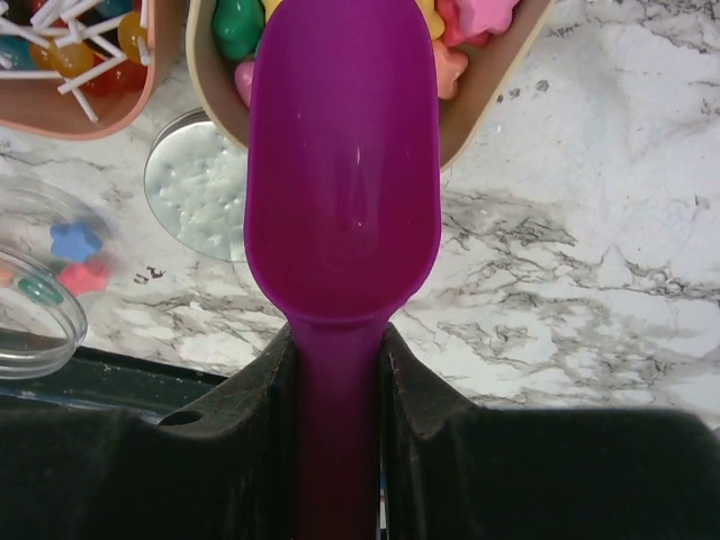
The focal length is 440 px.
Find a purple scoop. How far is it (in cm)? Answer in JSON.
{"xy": [343, 207], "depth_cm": 14.0}
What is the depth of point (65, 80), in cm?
16.2
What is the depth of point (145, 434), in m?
0.040
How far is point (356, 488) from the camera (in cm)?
11.2
